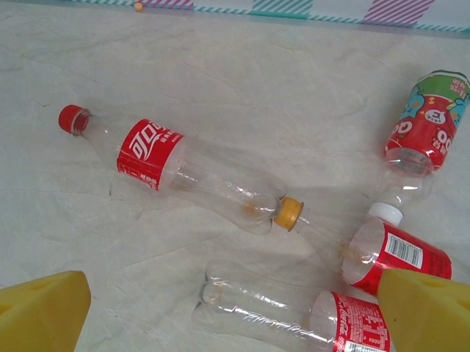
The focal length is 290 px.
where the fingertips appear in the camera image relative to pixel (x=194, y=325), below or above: Above
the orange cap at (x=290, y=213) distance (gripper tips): 19.2 centimeters
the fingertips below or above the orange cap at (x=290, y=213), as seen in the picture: Below
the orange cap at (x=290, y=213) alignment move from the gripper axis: 5.7 centimeters right / 8.0 centimeters down
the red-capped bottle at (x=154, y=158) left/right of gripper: Left
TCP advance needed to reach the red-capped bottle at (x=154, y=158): 18.0 centimeters
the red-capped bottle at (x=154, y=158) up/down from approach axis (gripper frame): 2.9 centimeters down
